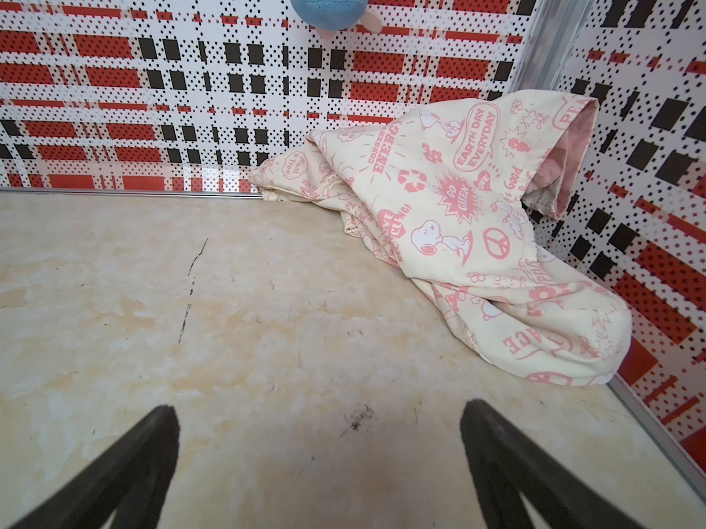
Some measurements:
the jacket at (462,229) forward offset from the gripper tips along the tool axis (inches) ... 8
the jacket at (462,229) side relative to gripper (left/right) ... right
